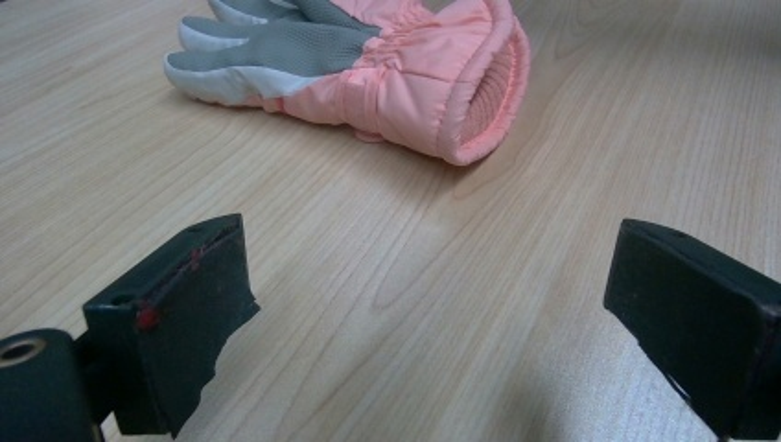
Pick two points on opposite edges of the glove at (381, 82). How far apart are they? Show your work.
True size ≈ 18.9 cm
Edge pixels: (172, 82), (525, 82)
Size in the image = 525 - 172 = 353 px
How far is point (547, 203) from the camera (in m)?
0.16
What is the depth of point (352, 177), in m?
0.18
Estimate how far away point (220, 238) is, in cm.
8.3
